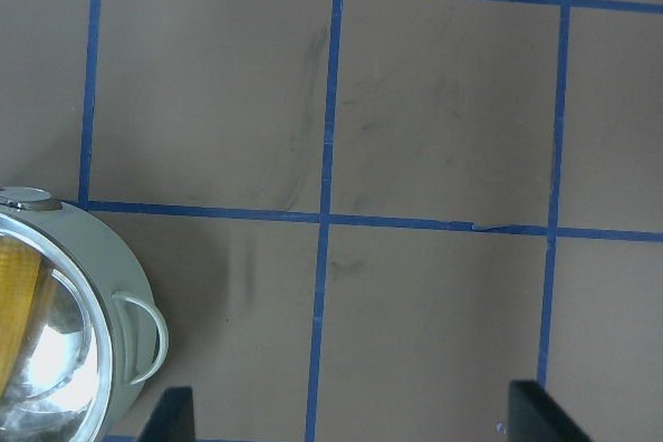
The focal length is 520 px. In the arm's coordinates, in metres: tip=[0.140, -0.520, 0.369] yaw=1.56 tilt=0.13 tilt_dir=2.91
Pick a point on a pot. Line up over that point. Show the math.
Pot: pixel (99, 270)
Going straight down, the gripper lands at: (312, 271)
Gap right in the image ~ -0.173 m
Gap up in the image ~ 0.014 m
Image right, in the arm's axes = (cos(yaw), sin(yaw)) = (cos(1.56), sin(1.56)) = (0.011, 1.000)
Image up, in the arm's axes = (-sin(yaw), cos(yaw)) = (-1.000, 0.011)
Move = gap right * image right + gap up * image up = -0.173 * (0.011, 1.000) + 0.014 * (-1.000, 0.011) = (-0.016, -0.173) m
Goal = tip + move = (0.140, -0.520) + (-0.016, -0.173) = (0.124, -0.693) m
Distance to move = sqrt((-0.016)**2 + (-0.173)**2) = 0.174 m
Lined up before moving (within 0.02 m)? 0.174 >= 0.02, so no
